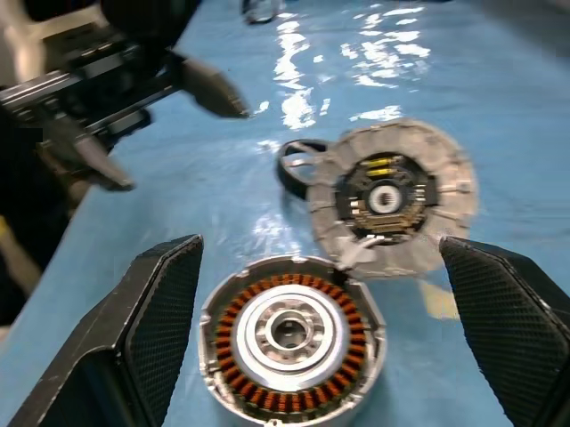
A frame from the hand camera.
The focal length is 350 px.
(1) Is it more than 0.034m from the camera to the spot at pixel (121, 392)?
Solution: Yes
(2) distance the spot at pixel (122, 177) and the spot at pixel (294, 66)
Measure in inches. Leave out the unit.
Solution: 15.4
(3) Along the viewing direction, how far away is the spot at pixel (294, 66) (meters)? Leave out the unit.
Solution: 0.483
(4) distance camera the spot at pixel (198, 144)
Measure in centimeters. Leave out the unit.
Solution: 36.4
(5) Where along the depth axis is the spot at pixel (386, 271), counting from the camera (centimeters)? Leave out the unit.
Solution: 19.1
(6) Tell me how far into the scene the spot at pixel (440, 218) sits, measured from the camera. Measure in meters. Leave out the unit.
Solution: 0.187
